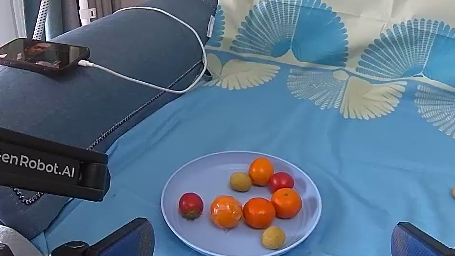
**Question:** How wide do my fingers need to spread to hold the orange fruit near (259,211)? Reply in plain English.
**Answer:** That'd be about 1.5 inches.

**Question:** Estimate the true distance between the orange fruit near (259,211) and the plate near (204,176). Reply in plain English.
**Answer:** About 4.4 inches.

**Question:** Say which is more distant from the camera: the plate or the yellow-green round fruit near (272,238). Reply in plain English.
**Answer:** That would be the plate.

